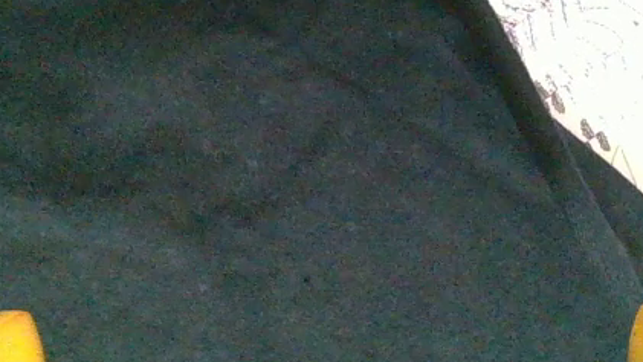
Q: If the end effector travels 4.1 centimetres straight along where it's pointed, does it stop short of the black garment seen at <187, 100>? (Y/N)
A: Y.
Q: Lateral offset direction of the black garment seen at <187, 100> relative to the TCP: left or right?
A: Left.
